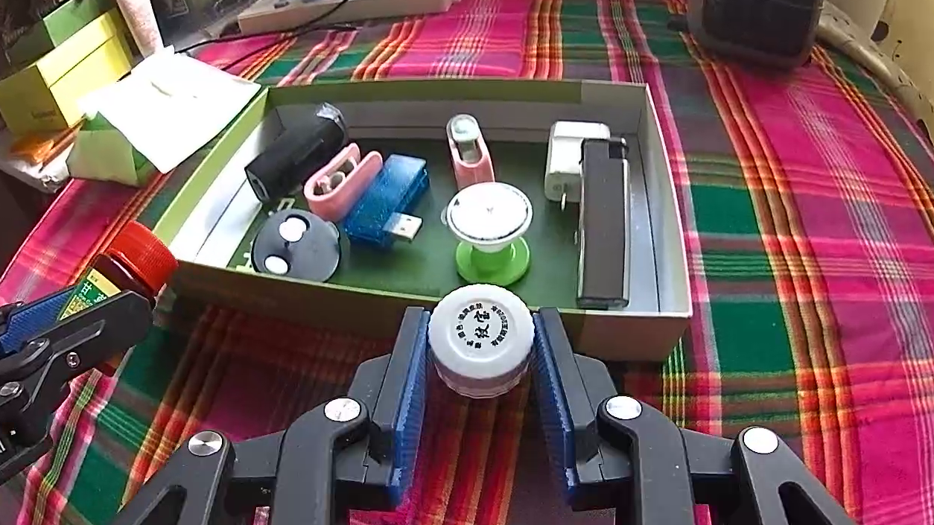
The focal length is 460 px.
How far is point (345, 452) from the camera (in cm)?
7.2
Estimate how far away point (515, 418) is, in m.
0.156
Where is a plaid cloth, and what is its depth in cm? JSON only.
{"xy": [815, 229], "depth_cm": 20.2}
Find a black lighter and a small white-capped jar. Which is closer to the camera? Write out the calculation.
Black lighter: at (604, 222), depth ≈ 19.2 cm
Small white-capped jar: at (480, 341), depth ≈ 11.1 cm
Depths: 11.1 < 19.2
Closer: small white-capped jar
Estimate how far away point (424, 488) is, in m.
0.139
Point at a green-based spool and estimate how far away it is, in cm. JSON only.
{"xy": [488, 229], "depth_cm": 17.8}
